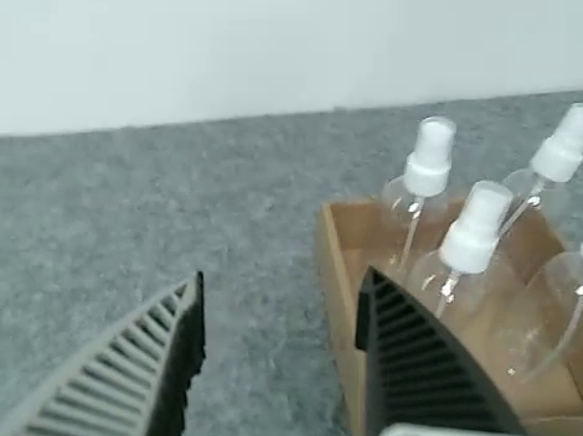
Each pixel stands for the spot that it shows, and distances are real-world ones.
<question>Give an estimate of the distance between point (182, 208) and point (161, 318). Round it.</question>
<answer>33 centimetres</answer>
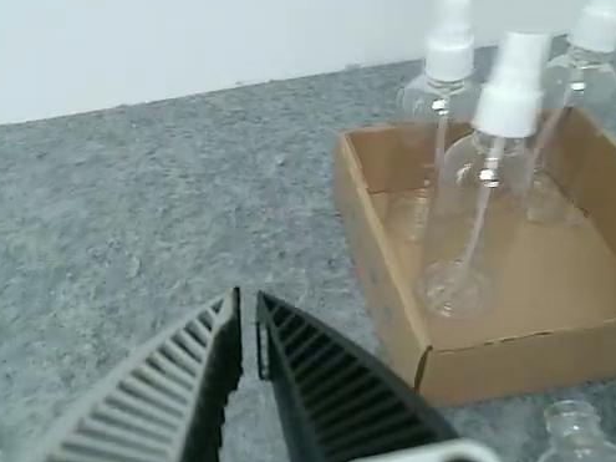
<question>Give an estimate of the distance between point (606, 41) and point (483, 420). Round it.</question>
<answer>19 centimetres</answer>
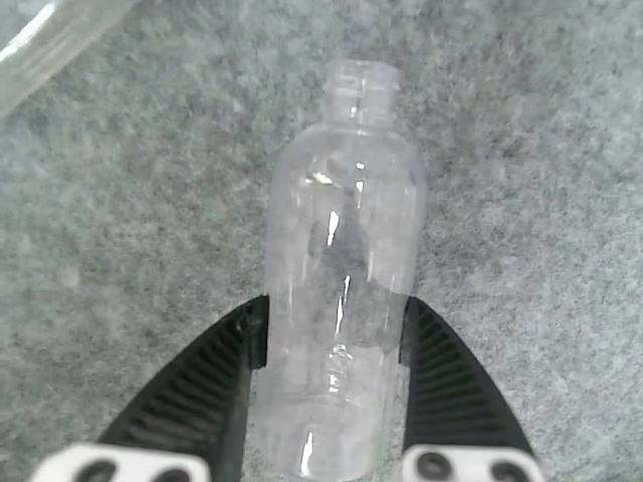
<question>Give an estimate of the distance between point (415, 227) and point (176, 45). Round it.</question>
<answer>9 centimetres</answer>
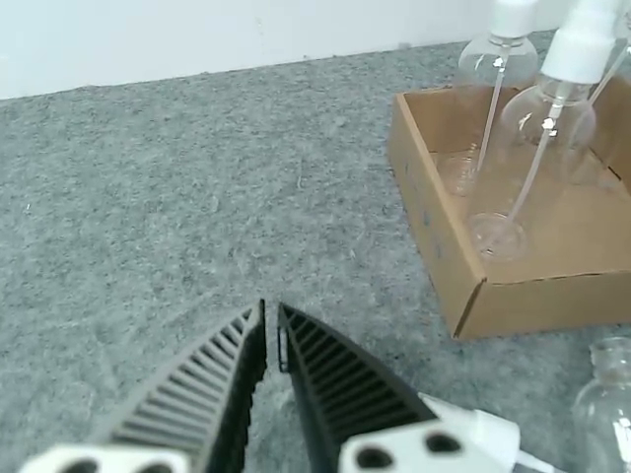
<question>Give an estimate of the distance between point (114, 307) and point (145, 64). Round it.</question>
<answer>26 centimetres</answer>
